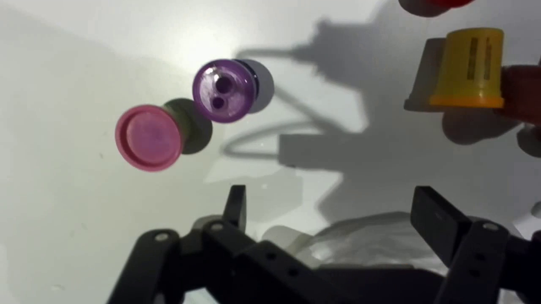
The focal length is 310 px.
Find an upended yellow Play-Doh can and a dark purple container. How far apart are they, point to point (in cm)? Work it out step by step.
Upended yellow Play-Doh can: pixel (470, 68), depth ≈ 22.6 cm
Dark purple container: pixel (226, 83), depth ≈ 21.8 cm
Difference across the image ≈ 17.7 cm
Depth difference = 22.6 - 21.8 = 0.8 cm
Straight-line distance = sqrt(difference across the image^2 + depth difference^2) = sqrt(17.7^2 + 0.8^2) = 17.7 cm
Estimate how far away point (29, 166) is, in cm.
30.4
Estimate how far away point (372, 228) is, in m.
0.28
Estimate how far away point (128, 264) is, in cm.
9.5
